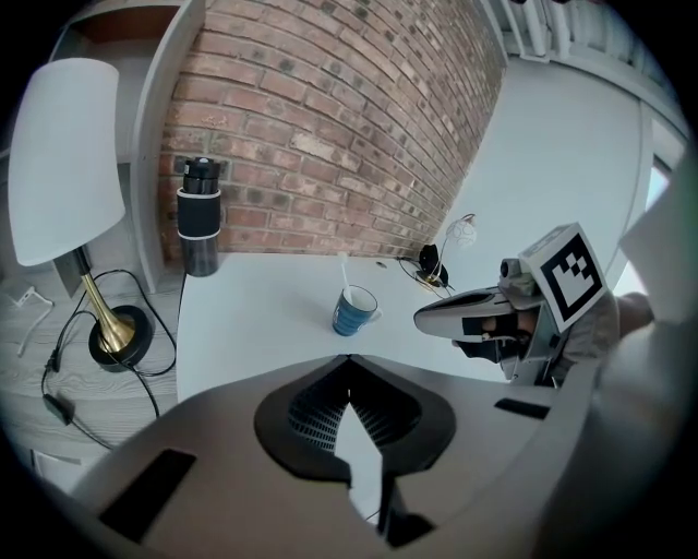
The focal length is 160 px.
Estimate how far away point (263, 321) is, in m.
0.30
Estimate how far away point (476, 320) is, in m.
0.13
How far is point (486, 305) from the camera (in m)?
0.13
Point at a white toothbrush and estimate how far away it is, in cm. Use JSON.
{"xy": [347, 292], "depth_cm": 32.2}
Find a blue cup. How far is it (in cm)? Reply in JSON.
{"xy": [352, 314], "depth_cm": 30.3}
